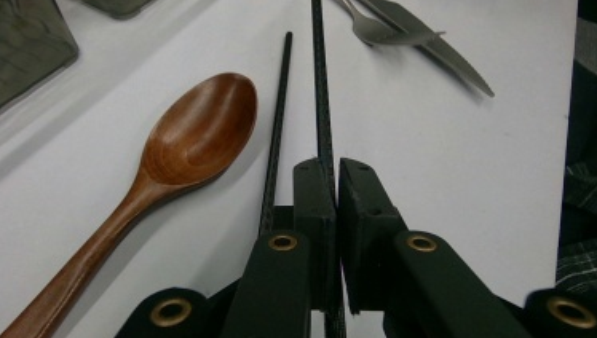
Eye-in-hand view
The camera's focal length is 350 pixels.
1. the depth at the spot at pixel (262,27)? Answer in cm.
22.1
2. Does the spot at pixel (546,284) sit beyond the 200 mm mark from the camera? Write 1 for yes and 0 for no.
0
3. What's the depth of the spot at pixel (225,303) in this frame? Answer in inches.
2.5
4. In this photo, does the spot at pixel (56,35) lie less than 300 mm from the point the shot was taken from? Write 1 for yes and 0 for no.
1
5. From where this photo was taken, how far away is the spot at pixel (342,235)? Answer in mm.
91
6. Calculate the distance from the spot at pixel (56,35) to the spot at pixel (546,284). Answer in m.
0.261
